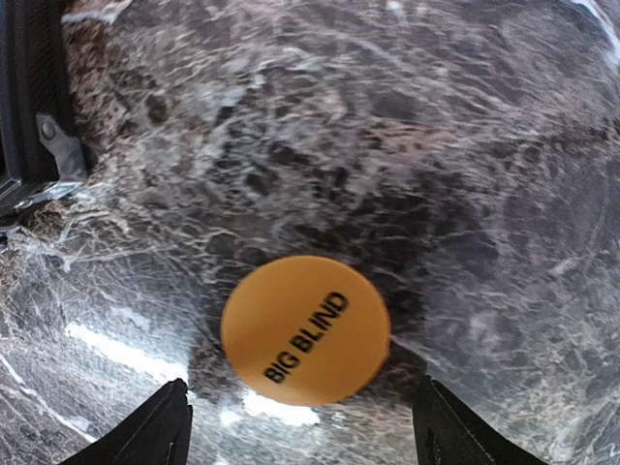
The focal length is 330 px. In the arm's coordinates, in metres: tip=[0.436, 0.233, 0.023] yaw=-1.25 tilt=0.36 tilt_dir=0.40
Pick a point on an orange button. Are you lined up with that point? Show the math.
Orange button: pixel (306, 322)
Where the gripper would land: (302, 400)
Offset right in the image: about 0.002 m
Offset up in the image: about 0.027 m
Image right, in the arm's axes = (cos(yaw), sin(yaw)) = (cos(-1.25), sin(-1.25)) = (0.315, -0.949)
Image up, in the arm's axes = (-sin(yaw), cos(yaw)) = (0.949, 0.315)
Move = offset right * image right + offset up * image up = 0.002 * (0.315, -0.949) + 0.027 * (0.949, 0.315) = (0.026, 0.007) m
New position = tip + move = (0.436, 0.233) + (0.026, 0.007) = (0.462, 0.240) m
Length of the move = sqrt(0.026^2 + 0.007^2) = 0.027 m
Lined up (within 0.02 m)? 0.027 >= 0.02, so no
